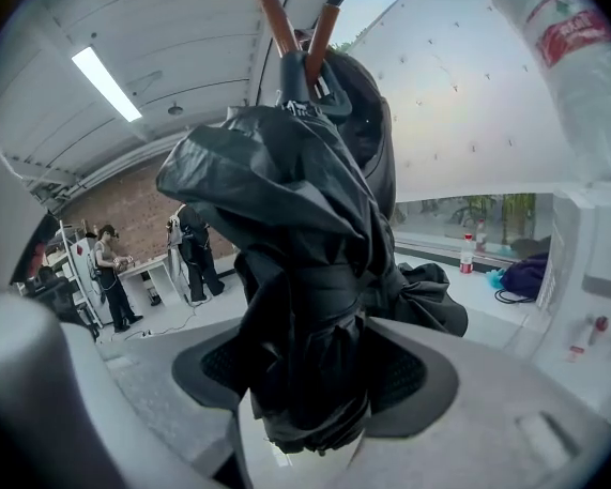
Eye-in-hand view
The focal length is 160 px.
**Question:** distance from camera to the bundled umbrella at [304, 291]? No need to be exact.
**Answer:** I'd estimate 9 cm.

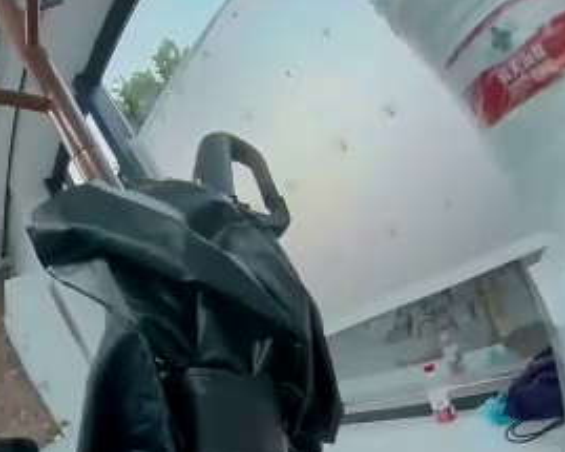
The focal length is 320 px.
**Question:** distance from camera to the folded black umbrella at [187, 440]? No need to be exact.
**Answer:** I'd estimate 7 cm.

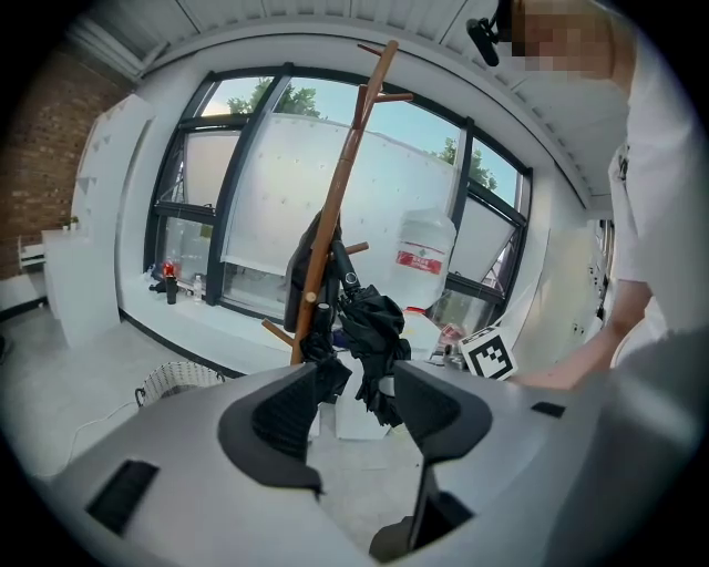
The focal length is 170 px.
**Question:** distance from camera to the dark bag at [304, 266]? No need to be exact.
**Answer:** I'd estimate 35 cm.

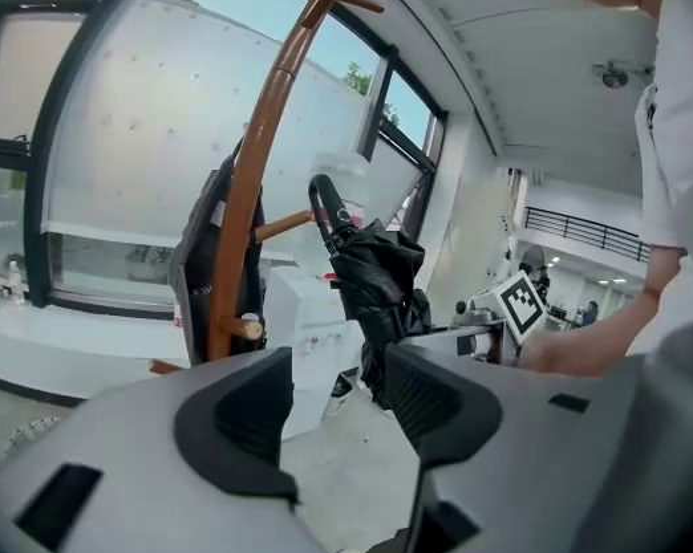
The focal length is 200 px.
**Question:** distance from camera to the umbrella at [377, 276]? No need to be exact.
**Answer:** I'd estimate 21 cm.

